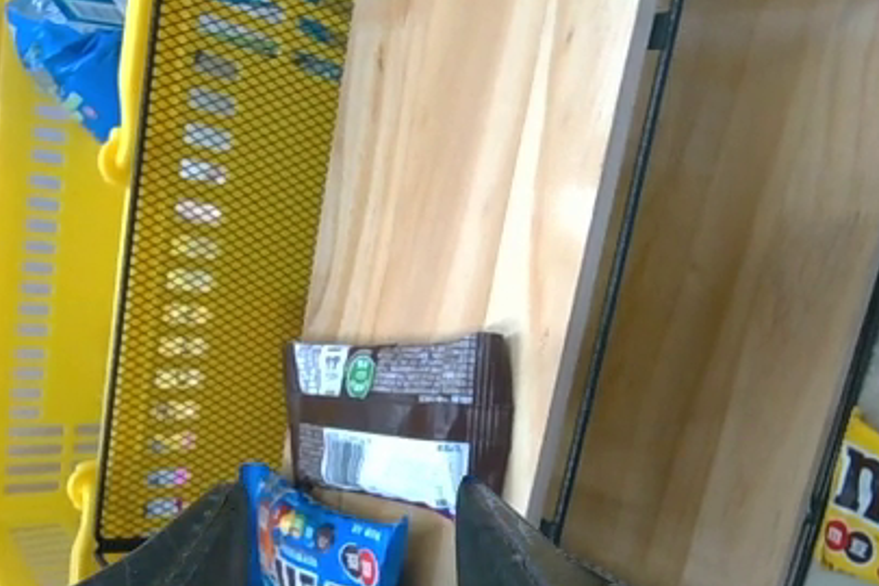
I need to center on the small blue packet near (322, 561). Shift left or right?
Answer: Left.
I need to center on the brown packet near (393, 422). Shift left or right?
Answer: Right.
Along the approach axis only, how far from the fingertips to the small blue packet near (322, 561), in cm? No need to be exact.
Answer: 7 centimetres.
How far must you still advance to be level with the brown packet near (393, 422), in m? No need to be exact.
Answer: 0.10 metres.
